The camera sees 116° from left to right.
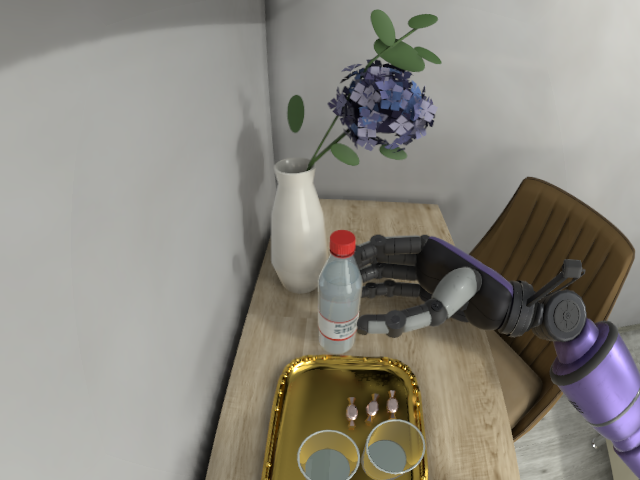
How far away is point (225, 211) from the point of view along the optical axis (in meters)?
0.49

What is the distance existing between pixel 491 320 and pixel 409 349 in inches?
5.92

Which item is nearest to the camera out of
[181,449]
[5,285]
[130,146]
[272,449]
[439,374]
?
[5,285]

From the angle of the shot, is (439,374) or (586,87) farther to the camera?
(586,87)

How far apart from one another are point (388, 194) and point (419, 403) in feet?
1.97

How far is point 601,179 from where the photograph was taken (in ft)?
2.48

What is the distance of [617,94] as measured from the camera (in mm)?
577

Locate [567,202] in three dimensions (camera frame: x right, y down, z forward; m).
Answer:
(0.575, -0.087, 0.577)

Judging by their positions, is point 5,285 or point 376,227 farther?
point 376,227

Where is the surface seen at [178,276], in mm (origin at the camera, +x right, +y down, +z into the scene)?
(-165, 43, 343)

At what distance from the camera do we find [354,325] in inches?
18.38

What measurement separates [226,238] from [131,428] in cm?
33.5

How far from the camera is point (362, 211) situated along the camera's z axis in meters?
0.84

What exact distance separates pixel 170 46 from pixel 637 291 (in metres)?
2.07

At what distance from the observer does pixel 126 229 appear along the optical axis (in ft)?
0.79

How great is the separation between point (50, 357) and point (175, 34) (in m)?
0.33

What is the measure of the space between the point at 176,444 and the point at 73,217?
0.971 feet

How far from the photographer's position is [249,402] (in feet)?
1.42

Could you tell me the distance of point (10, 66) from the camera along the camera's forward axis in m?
0.10

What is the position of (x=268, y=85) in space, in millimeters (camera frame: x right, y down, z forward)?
(-127, -380, 710)

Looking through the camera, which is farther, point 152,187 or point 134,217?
point 152,187

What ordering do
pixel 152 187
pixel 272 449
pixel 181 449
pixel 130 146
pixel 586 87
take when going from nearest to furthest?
1. pixel 130 146
2. pixel 152 187
3. pixel 181 449
4. pixel 272 449
5. pixel 586 87

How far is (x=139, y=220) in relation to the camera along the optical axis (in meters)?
0.26
